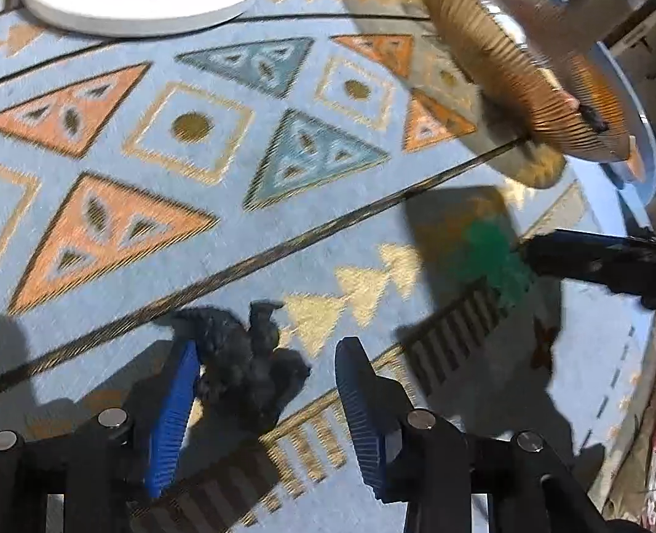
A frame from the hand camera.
Of the spot at pixel (256, 158) and the spot at pixel (540, 116), the one sitting further away is the spot at pixel (540, 116).
Of the spot at pixel (156, 425) and the spot at pixel (364, 77), the more remote from the camera is the spot at pixel (364, 77).
The spot at pixel (256, 158) lies at a distance from the spot at pixel (126, 262) of about 2.8 inches.
Between the spot at pixel (126, 262) and the spot at pixel (498, 386), the one lying at greater depth is the spot at pixel (498, 386).
Taking depth into account, the spot at pixel (364, 77) and the spot at pixel (272, 337) are 6.3 inches apart.
Between the spot at pixel (156, 425) and the spot at pixel (498, 386), the distance is 7.1 inches.
Looking through the camera, the spot at pixel (272, 337) is about 5.5 inches away.
